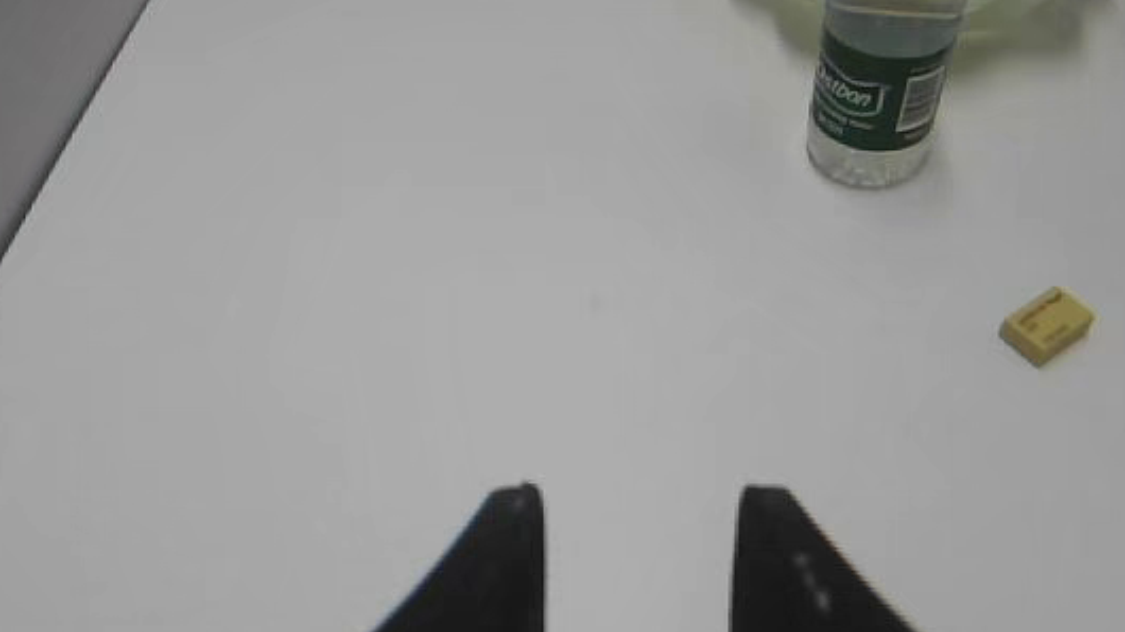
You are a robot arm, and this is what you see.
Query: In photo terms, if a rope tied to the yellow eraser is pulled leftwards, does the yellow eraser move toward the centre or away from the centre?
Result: toward the centre
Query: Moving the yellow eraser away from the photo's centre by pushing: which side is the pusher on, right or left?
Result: left
